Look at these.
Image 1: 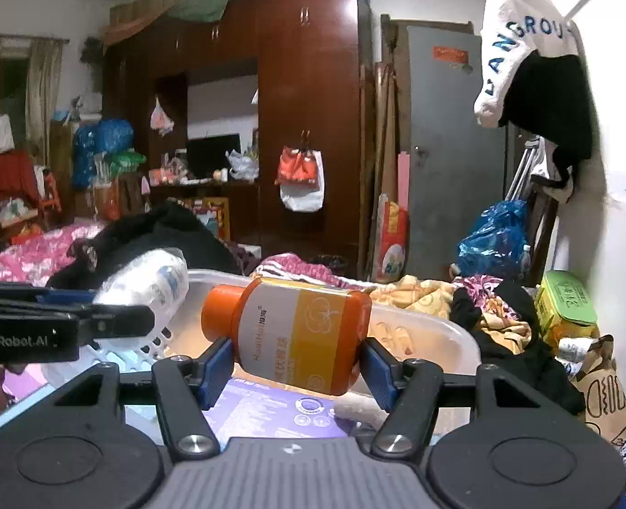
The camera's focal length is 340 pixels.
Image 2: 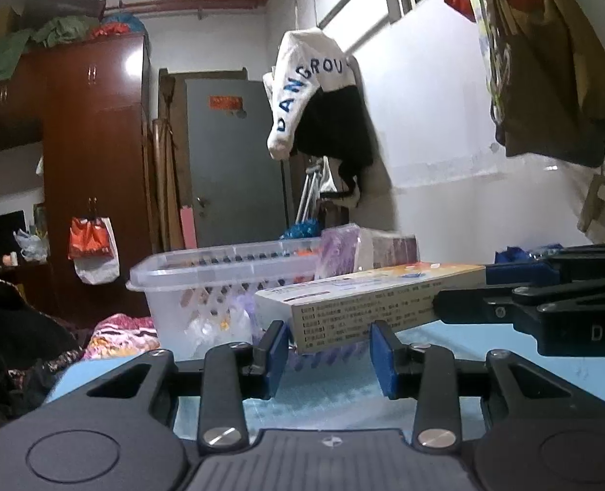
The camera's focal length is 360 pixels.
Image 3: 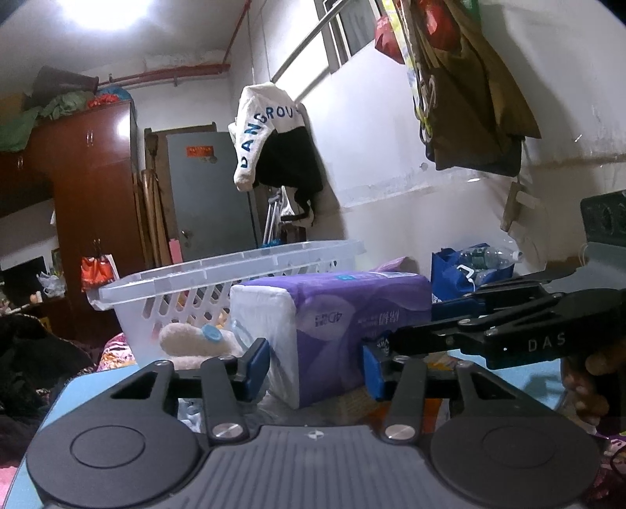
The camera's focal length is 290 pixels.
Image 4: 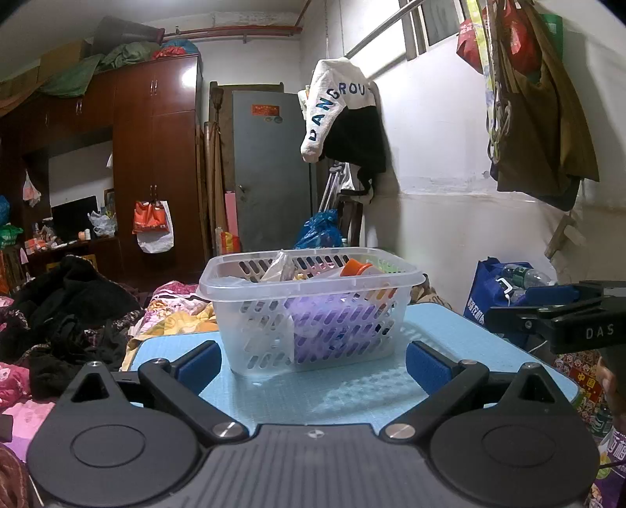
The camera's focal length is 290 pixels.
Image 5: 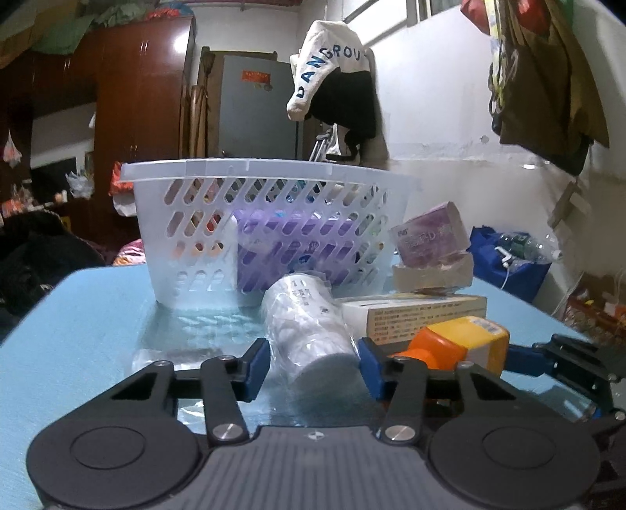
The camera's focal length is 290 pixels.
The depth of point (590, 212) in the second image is fifty-nine centimetres.
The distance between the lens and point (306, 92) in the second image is one hundred thirty-two centimetres.
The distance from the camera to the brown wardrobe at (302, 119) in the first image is two hundred twenty-three centimetres.
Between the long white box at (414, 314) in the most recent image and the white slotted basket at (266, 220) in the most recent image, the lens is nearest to the long white box.
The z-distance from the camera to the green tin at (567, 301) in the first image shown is eighty centimetres.
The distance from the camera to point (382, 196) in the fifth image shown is twenty-five centimetres.
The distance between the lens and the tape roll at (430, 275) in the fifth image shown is twenty-three centimetres.
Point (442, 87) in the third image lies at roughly forty-seven centimetres from the camera.
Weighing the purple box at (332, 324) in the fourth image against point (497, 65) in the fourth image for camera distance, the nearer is the purple box at (332, 324) in the fourth image.
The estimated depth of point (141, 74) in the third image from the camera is two hundred ten centimetres.
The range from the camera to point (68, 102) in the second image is two hundred one centimetres.
